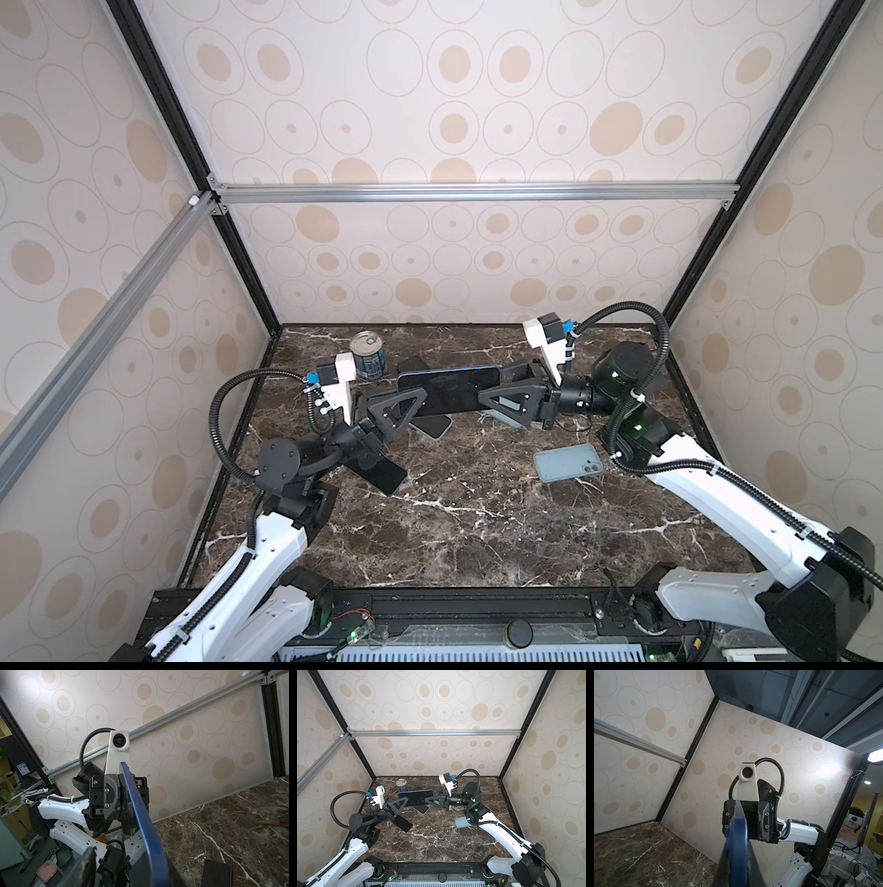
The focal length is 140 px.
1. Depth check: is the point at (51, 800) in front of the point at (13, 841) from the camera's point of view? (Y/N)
Y
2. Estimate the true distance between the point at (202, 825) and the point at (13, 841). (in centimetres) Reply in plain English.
Just about 268.4 cm.
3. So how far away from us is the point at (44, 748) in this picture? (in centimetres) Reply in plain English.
Around 62.6 cm.
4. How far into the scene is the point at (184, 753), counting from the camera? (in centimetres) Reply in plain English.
The depth is 70.2 cm.
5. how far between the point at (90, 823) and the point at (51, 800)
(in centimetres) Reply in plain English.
15.8 cm or so.
